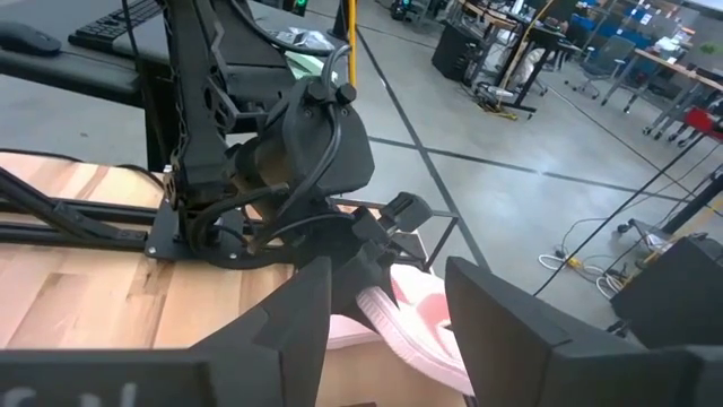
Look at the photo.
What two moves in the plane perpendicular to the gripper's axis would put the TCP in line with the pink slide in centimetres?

Adjust 3.4 cm to the right and 15.9 cm down.

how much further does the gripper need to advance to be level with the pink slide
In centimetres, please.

17.1 cm.

